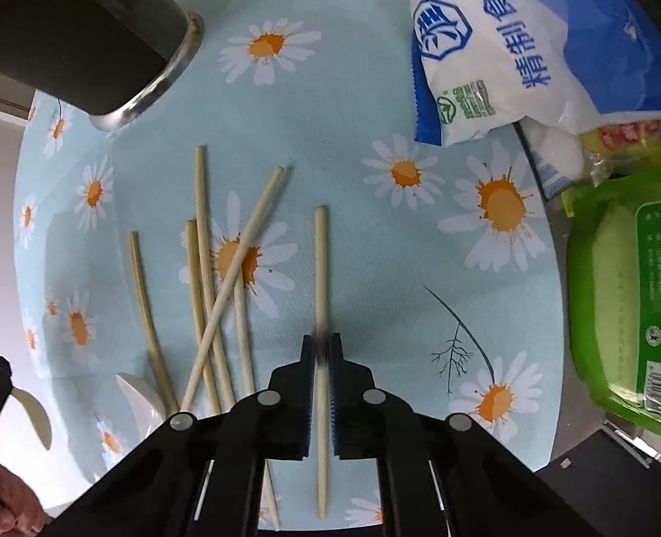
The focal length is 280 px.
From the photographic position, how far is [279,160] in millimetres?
128

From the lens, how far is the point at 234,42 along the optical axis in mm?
128

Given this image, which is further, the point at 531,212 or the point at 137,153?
the point at 137,153

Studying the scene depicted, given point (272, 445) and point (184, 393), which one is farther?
point (184, 393)

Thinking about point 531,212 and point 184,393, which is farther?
point 184,393

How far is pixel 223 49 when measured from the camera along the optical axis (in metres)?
0.129

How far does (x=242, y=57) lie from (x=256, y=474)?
0.196 meters

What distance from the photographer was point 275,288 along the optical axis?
0.130 m

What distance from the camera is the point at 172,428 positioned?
59mm

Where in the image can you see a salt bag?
[504, 56]

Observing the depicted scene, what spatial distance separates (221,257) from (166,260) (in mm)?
37

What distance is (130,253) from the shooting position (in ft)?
0.453

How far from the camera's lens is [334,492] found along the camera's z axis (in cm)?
13.1

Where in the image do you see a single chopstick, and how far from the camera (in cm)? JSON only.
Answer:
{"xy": [321, 269], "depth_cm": 12.7}

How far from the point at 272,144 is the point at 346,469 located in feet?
0.594

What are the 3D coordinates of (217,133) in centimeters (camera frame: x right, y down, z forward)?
(-6.0, -7.4, 13.0)

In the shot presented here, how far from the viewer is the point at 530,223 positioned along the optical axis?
0.116m

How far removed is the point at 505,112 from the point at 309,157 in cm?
9.7

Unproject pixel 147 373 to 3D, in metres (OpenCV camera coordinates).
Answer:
(-0.115, 0.066, 0.139)
